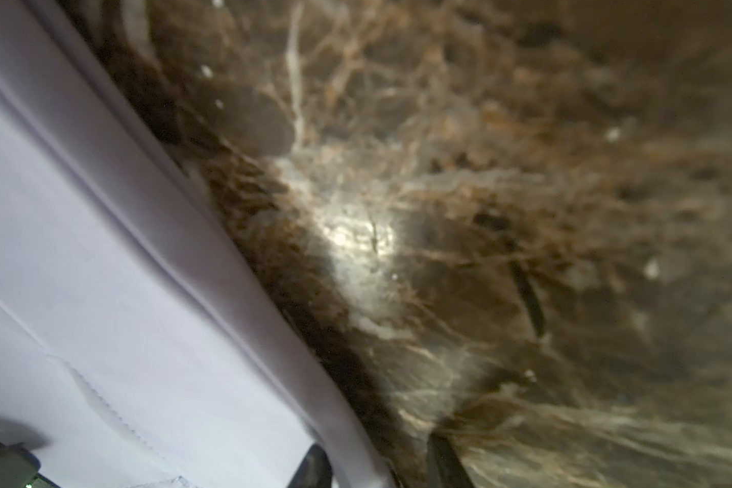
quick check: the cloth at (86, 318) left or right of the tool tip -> Left, I think.
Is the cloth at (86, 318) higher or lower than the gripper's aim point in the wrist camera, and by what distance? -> Roughly 3.2 cm up.
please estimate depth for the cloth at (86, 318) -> Around 9.7 cm.
